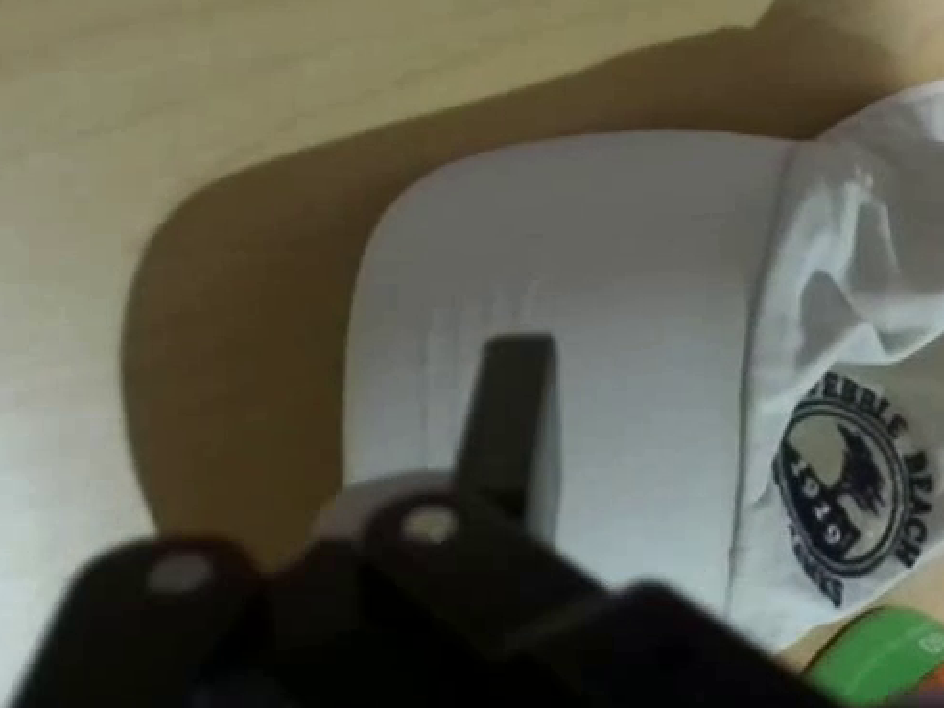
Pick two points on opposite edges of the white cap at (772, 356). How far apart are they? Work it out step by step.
Real size ≈ 10.0 cm
Endpoints: (733, 135), (819, 623)
Size in pixels = sqrt((819 - 733)^2 + (623 - 135)^2) = 496 px
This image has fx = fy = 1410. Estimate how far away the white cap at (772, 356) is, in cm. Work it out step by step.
Depth = focal length * real size / size in pixels = 1410 * 10.0 / 496 = 28.4 cm
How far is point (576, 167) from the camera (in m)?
0.27
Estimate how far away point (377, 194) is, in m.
0.25
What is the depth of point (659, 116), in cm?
29.4
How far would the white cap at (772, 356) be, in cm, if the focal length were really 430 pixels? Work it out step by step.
Depth = focal length * real size / size in pixels = 430 * 10.0 / 496 = 8.7 cm
